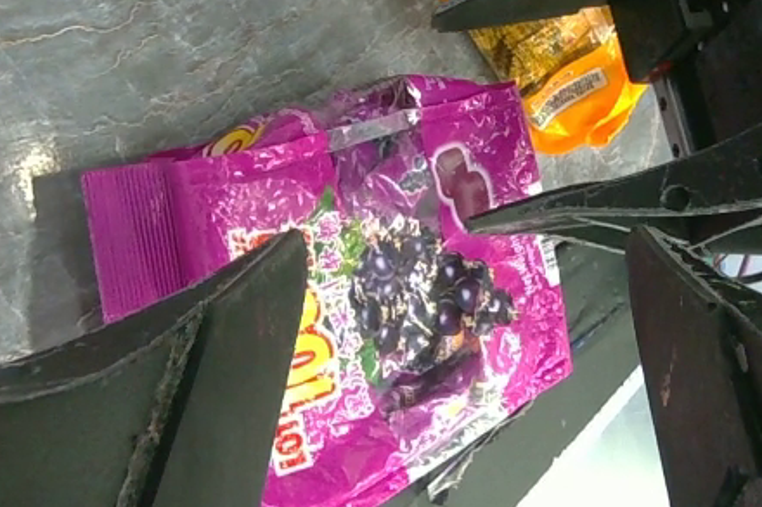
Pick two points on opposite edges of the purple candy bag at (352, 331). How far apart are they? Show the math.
Real size ≈ 13.2 cm
Edges: (281, 113), (404, 486)
Size in pixels = sqrt((404 - 281)^2 + (486 - 113)^2) = 393 px
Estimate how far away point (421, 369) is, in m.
0.25
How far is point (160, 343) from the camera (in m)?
0.09
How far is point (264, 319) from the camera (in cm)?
11.9
